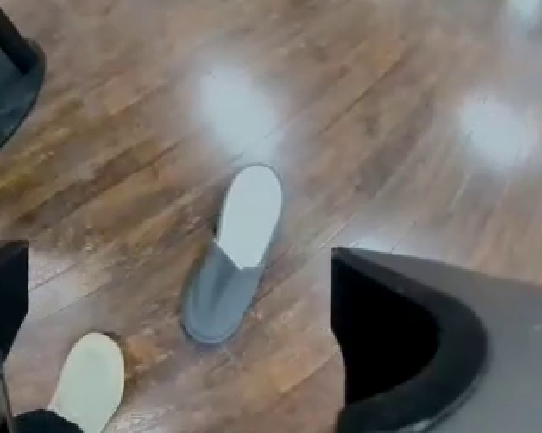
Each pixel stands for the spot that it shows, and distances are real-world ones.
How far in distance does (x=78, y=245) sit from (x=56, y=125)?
1.107 feet

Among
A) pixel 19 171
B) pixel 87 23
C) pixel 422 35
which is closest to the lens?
pixel 19 171

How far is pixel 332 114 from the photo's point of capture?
0.613 m

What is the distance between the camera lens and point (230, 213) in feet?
1.613

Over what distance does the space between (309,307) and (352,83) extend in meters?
0.537

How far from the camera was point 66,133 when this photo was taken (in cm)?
49.9

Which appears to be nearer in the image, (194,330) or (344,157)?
(194,330)

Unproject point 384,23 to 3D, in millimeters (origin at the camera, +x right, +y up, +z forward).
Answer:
(419, 583, 716)

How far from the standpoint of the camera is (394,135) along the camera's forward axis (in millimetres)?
629

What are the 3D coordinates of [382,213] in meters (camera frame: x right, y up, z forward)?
(0.237, -0.001, 0.586)

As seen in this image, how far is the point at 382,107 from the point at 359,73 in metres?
0.115

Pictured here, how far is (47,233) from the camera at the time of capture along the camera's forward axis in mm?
460

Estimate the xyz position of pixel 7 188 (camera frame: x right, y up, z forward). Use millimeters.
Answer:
(-643, 15, 448)

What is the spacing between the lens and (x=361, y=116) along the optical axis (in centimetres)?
62.5

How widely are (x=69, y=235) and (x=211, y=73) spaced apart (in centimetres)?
53.0

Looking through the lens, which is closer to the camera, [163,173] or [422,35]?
[163,173]

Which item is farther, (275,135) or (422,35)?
(422,35)

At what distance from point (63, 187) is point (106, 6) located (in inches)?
27.57

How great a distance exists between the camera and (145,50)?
22.55 inches

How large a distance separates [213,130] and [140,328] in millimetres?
443

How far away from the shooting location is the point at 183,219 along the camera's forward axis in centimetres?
51.9

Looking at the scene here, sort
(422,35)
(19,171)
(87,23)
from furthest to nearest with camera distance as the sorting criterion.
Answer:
(422,35) → (87,23) → (19,171)

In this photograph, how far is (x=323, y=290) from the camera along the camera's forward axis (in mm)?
536
